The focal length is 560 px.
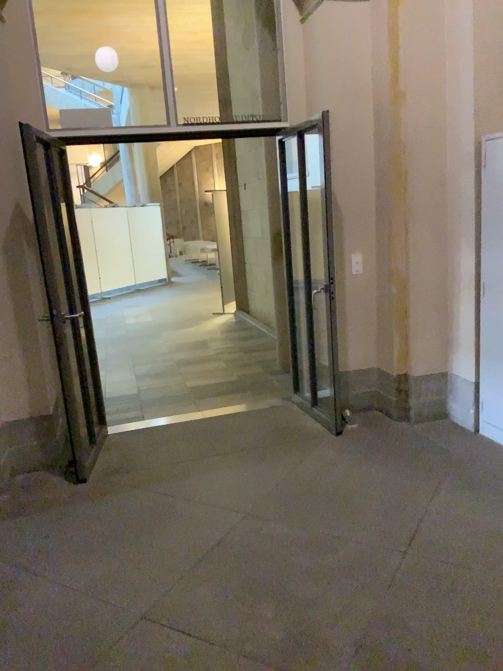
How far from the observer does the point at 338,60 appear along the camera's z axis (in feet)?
12.6

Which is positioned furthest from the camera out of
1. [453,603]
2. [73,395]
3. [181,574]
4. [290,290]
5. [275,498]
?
[290,290]

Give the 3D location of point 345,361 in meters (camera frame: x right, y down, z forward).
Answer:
(0.74, 0.26, 4.36)

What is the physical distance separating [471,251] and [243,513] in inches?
86.3

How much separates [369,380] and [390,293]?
0.71 meters

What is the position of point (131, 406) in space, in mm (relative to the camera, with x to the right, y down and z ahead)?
(-1000, 654, 4680)

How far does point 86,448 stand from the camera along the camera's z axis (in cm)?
388

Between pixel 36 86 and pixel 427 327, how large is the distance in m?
3.06

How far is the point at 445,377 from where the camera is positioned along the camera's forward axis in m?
3.95

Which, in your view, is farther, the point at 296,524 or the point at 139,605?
the point at 296,524

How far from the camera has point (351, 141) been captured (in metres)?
3.85

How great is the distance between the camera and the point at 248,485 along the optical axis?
325 centimetres

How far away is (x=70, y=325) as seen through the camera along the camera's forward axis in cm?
339

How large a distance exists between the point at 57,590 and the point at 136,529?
20.1 inches

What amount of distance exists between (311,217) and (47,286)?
1.89m

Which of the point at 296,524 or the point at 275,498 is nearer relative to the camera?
the point at 296,524

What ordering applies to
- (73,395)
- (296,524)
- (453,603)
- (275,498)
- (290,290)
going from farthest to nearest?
(290,290)
(73,395)
(275,498)
(296,524)
(453,603)

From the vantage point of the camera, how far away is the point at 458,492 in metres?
2.95

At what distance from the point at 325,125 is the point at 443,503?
2581 mm

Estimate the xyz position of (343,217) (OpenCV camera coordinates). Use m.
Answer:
(0.66, -0.79, 3.98)

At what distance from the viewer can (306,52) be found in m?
4.07

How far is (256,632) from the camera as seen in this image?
2.11 meters

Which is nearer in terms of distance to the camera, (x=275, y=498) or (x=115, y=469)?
(x=275, y=498)
